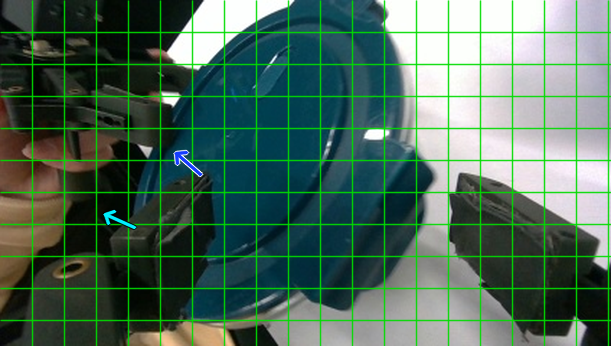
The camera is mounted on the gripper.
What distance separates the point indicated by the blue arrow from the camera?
6.4 inches
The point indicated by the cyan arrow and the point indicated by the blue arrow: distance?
11.5 inches
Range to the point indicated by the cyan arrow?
15.2 inches
